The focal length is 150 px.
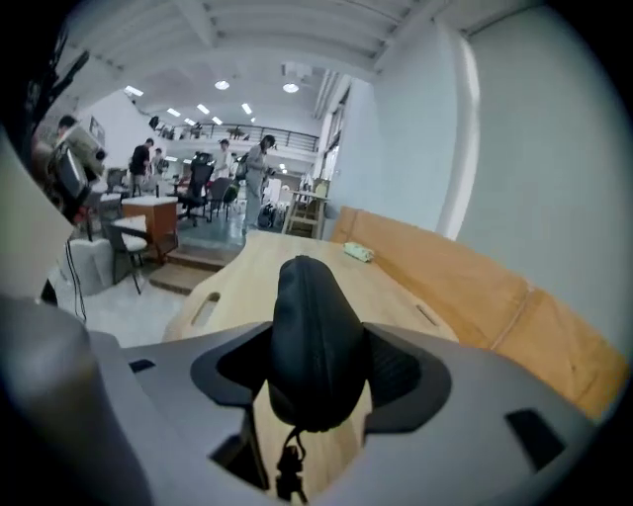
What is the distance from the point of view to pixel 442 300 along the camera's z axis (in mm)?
428

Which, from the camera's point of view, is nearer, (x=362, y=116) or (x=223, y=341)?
(x=223, y=341)

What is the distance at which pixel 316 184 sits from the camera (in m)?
2.622

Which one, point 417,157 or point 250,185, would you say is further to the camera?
point 250,185

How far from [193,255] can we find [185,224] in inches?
40.53

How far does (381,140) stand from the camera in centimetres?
107.1

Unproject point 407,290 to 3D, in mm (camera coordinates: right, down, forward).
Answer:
(416, 187, 596)

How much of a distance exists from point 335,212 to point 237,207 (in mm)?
2482

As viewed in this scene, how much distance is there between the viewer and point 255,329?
0.294 feet

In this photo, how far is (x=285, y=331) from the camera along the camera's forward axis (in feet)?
0.284

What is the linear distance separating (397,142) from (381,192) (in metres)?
0.388

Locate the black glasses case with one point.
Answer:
[312, 337]

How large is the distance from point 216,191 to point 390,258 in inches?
100.72

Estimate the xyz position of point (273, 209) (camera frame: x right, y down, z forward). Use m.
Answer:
(-0.801, -0.755, 2.748)

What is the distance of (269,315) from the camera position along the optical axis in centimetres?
31.8

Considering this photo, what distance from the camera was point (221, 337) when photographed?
0.234 ft

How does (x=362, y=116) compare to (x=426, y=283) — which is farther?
(x=362, y=116)

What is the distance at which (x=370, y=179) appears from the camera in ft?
3.979
